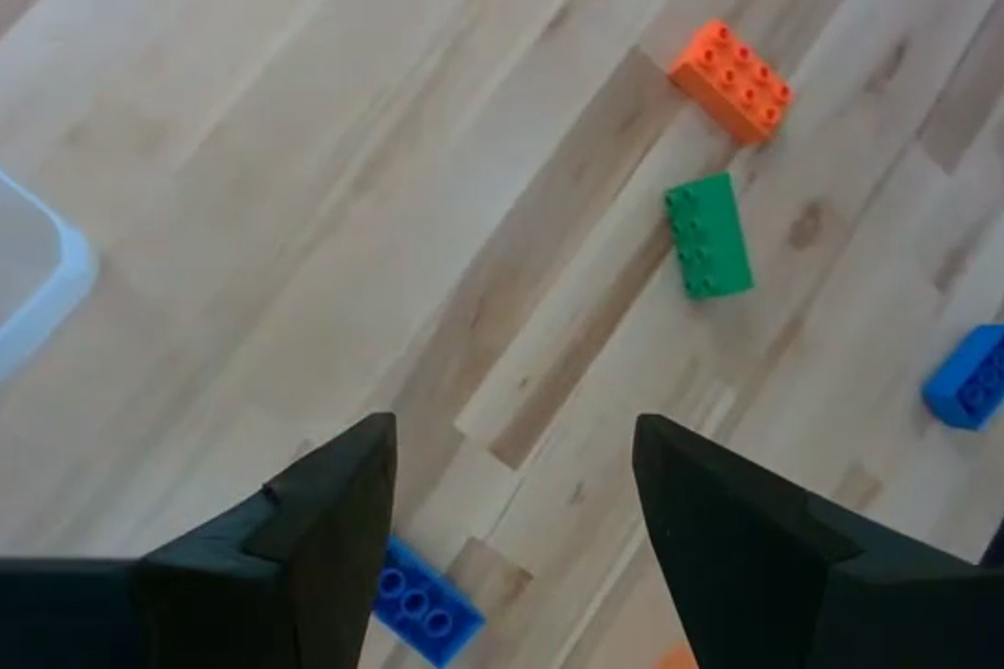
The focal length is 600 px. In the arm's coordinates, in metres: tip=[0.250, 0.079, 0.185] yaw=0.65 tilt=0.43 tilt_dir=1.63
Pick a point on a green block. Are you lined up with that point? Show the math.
Green block: pixel (700, 203)
Spot straight below the gripper: (395, 380)
Offset right in the picture: about 0.155 m
Offset up in the picture: about 0.090 m
Picture right, in the arm's axes = (cos(yaw), sin(yaw)) = (cos(0.65), sin(0.65)) = (0.796, 0.605)
Picture up, in the arm's axes = (-sin(yaw), cos(yaw)) = (-0.605, 0.796)
Move = offset right * picture right + offset up * picture up = 0.155 * (0.796, 0.605) + 0.090 * (-0.605, 0.796) = (0.069, 0.165) m
New position = tip + move = (0.250, 0.079) + (0.069, 0.165) = (0.319, 0.244) m
Length of the move = sqrt(0.069^2 + 0.165^2) = 0.179 m
Lined up (within 0.02 m)? 0.179 >= 0.02, so no
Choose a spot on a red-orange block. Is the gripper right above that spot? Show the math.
Red-orange block: pixel (729, 80)
Spot straight below the gripper: (395, 380)
Offset right in the picture: about 0.177 m
Offset up in the picture: about 0.159 m
Picture right, in the arm's axes = (cos(yaw), sin(yaw)) = (cos(0.65), sin(0.65)) = (0.796, 0.605)
Picture up, in the arm's axes = (-sin(yaw), cos(yaw)) = (-0.605, 0.796)
Move = offset right * picture right + offset up * picture up = 0.177 * (0.796, 0.605) + 0.159 * (-0.605, 0.796) = (0.045, 0.234) m
New position = tip + move = (0.250, 0.079) + (0.045, 0.234) = (0.295, 0.313) m
Length of the move = sqrt(0.045^2 + 0.234^2) = 0.238 m
Lined up (within 0.02 m)? 0.238 >= 0.02, so no
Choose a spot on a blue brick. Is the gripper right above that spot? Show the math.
Blue brick: pixel (969, 387)
Spot straight below the gripper: (395, 380)
Offset right in the picture: about 0.350 m
Offset up in the picture: about -0.011 m
Picture right, in the arm's axes = (cos(yaw), sin(yaw)) = (cos(0.65), sin(0.65)) = (0.796, 0.605)
Picture up, in the arm's axes = (-sin(yaw), cos(yaw)) = (-0.605, 0.796)
Move = offset right * picture right + offset up * picture up = 0.350 * (0.796, 0.605) + (-0.011) * (-0.605, 0.796) = (0.285, 0.203) m
New position = tip + move = (0.250, 0.079) + (0.285, 0.203) = (0.535, 0.282) m
Length of the move = sqrt(0.285^2 + 0.203^2) = 0.350 m
Lined up (within 0.02 m)? 0.350 >= 0.02, so no
